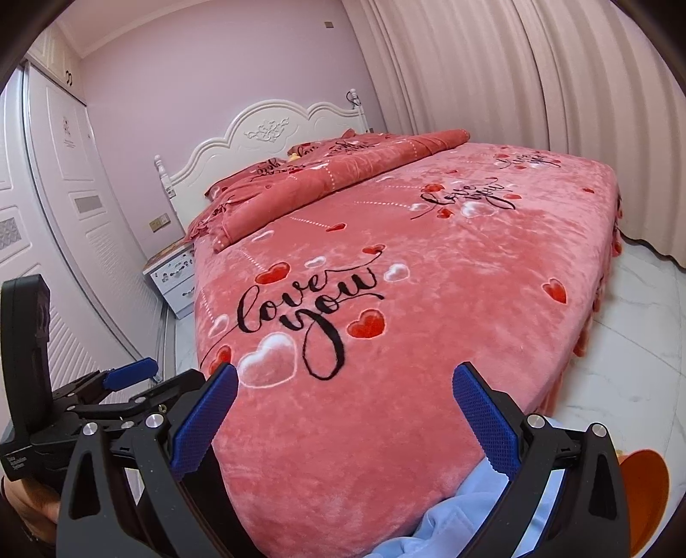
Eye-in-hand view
**Question:** Compute the depth of the spot at pixel x=148, y=174 in camera coordinates. A rough figure will do.
**Answer:** 5 ft

**Question:** the camera and the spot at pixel x=284, y=132 less than 4.2 ft apart?
**Answer:** no

**Question:** Relative to the camera, is the spot at pixel x=416, y=108 nearer than the spot at pixel x=187, y=149?
**Answer:** no

